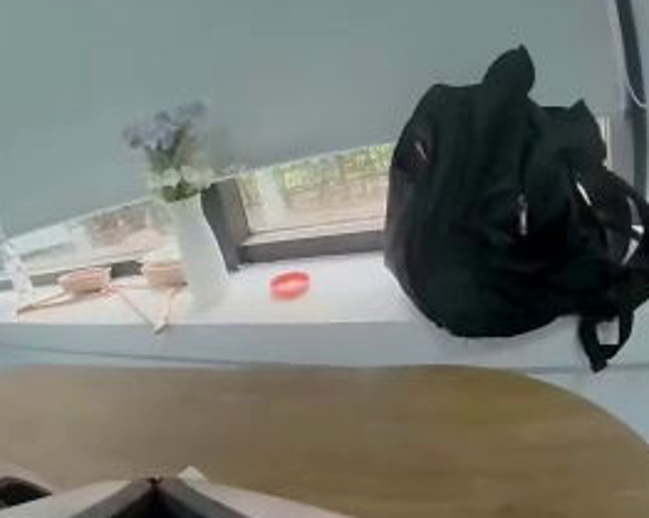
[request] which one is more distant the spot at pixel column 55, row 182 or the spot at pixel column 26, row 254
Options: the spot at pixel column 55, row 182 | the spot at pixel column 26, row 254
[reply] the spot at pixel column 26, row 254
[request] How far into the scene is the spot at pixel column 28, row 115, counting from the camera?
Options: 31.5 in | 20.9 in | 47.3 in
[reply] 31.5 in
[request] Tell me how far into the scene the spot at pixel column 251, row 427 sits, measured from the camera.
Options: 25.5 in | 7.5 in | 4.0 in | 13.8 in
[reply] 13.8 in
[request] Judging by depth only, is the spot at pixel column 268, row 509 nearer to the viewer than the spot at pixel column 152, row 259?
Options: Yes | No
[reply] Yes
